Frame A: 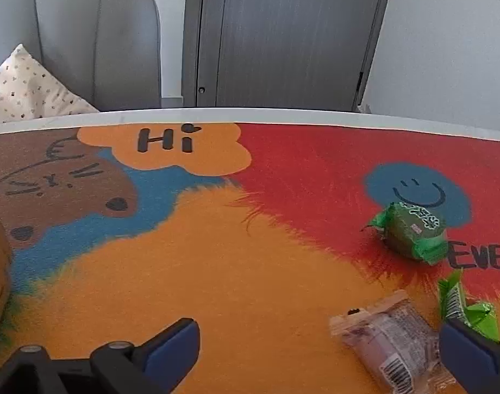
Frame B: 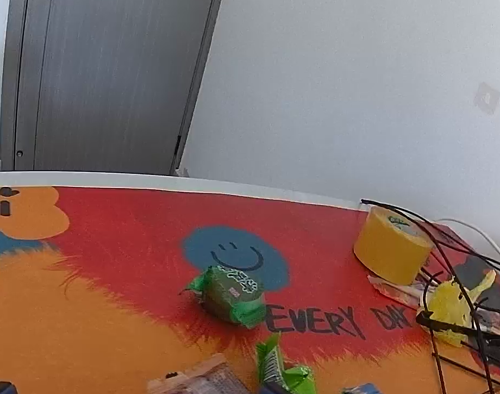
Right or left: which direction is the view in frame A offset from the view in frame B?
left
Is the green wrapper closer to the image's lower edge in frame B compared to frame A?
yes
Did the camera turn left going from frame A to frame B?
no
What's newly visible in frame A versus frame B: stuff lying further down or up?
down
